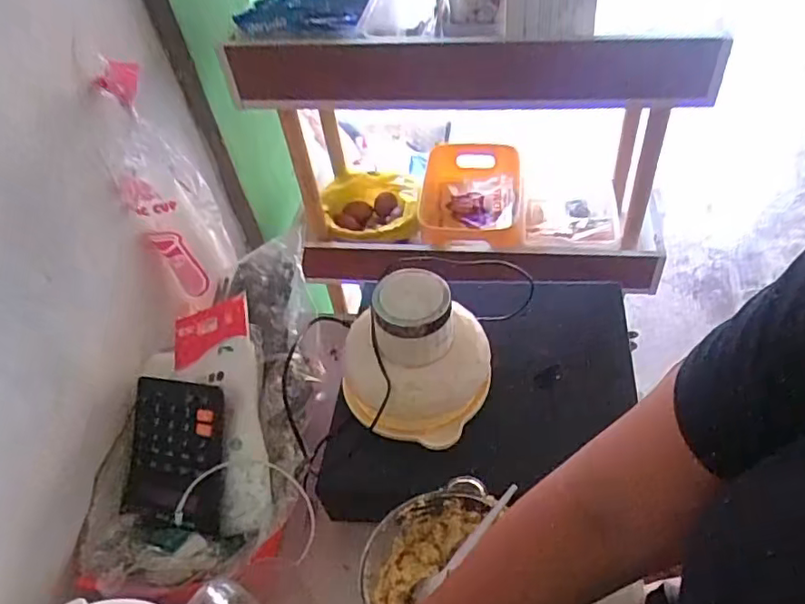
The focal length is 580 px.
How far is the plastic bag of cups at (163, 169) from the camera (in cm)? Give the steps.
Endpoints: (97, 56), (218, 284)
True size ≈ 30.6 cm
Size in the image = √((218 − 97)² + (284 − 56)²) = 258 px
Distance from the camera = focal length × true size ÷ size in the image = 580 × 30.6 ÷ 258 = 68.8 cm
